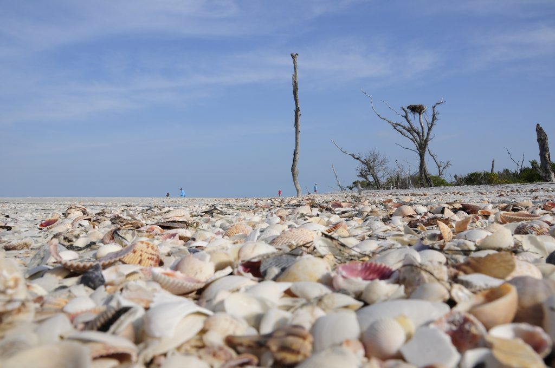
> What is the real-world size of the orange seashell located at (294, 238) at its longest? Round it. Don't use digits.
Five centimetres
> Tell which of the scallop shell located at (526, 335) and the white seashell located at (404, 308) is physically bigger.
The white seashell
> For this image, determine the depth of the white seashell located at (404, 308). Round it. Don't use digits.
Forty-six centimetres
